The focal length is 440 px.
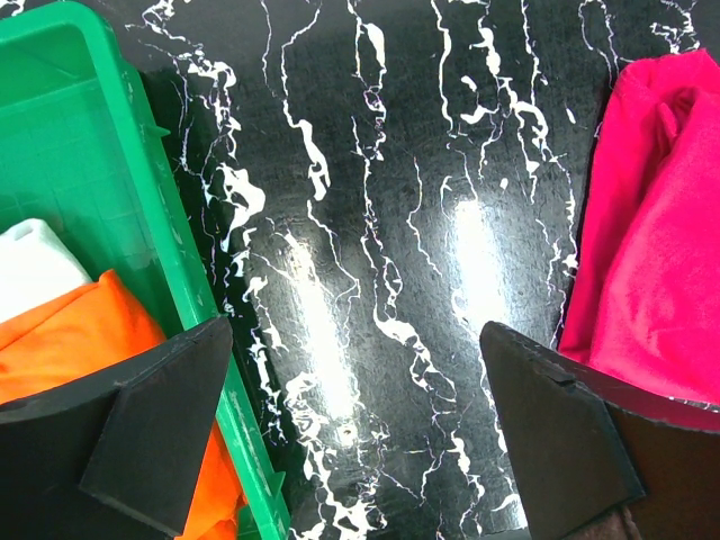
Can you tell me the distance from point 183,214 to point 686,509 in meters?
0.29

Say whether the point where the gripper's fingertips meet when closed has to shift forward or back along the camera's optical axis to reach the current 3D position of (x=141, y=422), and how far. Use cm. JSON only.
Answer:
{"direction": "back", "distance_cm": 6.1}

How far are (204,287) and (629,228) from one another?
0.27 meters

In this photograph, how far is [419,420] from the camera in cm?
31.9

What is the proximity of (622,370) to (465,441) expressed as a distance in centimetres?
11.8

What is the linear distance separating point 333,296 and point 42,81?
8.90 inches

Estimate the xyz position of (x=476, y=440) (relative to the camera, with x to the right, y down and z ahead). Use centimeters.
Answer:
(8.4, 12.2, 32.0)

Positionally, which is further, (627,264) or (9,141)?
(9,141)

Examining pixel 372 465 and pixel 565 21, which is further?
pixel 372 465

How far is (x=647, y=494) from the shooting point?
0.07 m

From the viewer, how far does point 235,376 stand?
0.29 m

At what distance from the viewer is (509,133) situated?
0.28 m

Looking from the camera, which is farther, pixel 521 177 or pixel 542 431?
pixel 521 177

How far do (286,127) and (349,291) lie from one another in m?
0.12

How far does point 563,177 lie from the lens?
28.8 centimetres

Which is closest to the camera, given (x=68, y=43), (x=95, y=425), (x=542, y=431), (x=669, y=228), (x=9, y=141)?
(x=95, y=425)

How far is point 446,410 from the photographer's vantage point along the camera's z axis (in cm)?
31.7

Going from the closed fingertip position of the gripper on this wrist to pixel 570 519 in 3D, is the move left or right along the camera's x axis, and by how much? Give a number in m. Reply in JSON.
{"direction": "right", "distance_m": 0.044}

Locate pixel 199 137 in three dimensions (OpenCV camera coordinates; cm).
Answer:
(-10.7, -9.0, 28.9)

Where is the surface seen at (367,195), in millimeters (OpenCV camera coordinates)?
(4, -53, 293)

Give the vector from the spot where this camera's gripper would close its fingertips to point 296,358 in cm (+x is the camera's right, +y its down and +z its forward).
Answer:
(-4.5, 4.1, 16.4)

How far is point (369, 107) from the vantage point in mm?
284

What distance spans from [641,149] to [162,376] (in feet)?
0.97

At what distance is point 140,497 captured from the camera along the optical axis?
3.49 inches

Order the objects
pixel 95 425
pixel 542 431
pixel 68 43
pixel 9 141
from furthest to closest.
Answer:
pixel 9 141
pixel 68 43
pixel 542 431
pixel 95 425

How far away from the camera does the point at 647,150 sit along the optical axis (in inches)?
10.61

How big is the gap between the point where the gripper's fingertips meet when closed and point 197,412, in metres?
0.06
